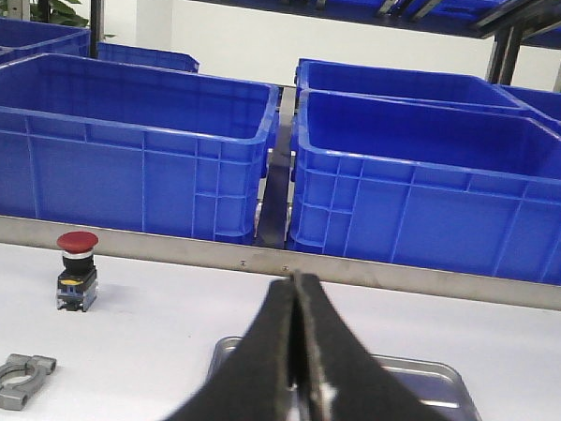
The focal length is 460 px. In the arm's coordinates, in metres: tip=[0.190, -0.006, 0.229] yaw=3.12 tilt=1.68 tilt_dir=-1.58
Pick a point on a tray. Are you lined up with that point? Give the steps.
Tray: at (435, 383)
Where the gripper would land if it went straight down: below the picture
Offset right in the picture ~ 0.154 m
Offset up in the picture ~ 0.274 m
Picture right, in the arm's axes = (cos(yaw), sin(yaw)) = (cos(3.12), sin(3.12)) = (-1.000, 0.022)
Picture up, in the arm's axes = (-sin(yaw), cos(yaw)) = (-0.022, -1.000)
Move = offset right * picture right + offset up * picture up = 0.154 * (-1.000, 0.022) + 0.274 * (-0.022, -1.000) = (-0.160, -0.271) m
Target = tip + move = (0.190, -0.006) + (-0.160, -0.271) = (0.030, -0.277) m
Length of the move = sqrt((-0.160)**2 + (-0.271)**2) = 0.315 m
Lined up (within 0.02 m)? 0.315 >= 0.02, so no
